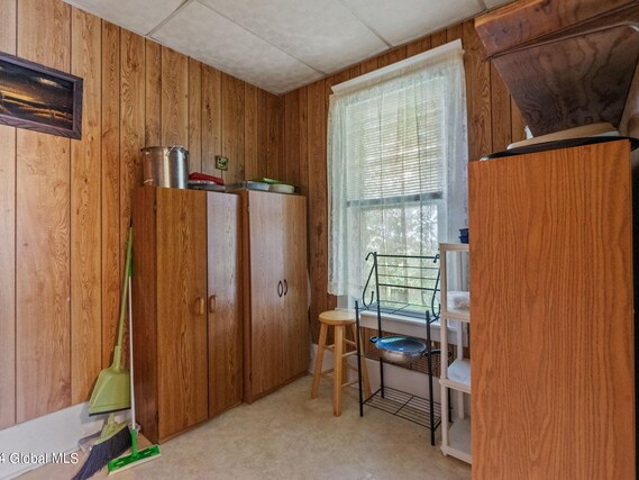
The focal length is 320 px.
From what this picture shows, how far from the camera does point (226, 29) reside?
221 centimetres

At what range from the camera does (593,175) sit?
2.45 feet

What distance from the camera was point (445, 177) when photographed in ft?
7.07

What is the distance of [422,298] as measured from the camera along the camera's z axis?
2379 millimetres

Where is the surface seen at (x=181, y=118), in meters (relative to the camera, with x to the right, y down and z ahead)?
(-1.06, -0.93, 2.49)

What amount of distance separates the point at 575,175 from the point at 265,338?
2.24 meters

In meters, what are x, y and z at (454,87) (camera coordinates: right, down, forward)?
(0.90, -1.02, 2.14)

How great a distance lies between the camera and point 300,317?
2.82 m

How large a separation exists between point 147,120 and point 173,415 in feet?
6.51

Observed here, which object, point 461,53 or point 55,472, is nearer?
point 55,472

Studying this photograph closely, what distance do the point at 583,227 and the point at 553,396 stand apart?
0.41 metres

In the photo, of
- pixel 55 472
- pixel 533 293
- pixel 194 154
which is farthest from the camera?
pixel 194 154

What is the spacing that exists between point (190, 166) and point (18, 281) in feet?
4.18

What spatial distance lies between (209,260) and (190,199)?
0.43 m

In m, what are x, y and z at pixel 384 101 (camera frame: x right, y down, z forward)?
(0.50, -1.07, 2.48)

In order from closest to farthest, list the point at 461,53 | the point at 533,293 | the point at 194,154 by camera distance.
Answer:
the point at 533,293 → the point at 461,53 → the point at 194,154

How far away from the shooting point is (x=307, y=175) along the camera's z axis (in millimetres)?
3033

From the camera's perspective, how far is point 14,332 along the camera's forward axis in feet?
5.75

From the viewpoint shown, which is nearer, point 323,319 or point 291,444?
point 291,444

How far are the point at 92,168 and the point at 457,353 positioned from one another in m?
2.61

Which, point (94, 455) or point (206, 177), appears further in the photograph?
point (206, 177)

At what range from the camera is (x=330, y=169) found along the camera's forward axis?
279cm

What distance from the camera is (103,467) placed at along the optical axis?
1739 mm
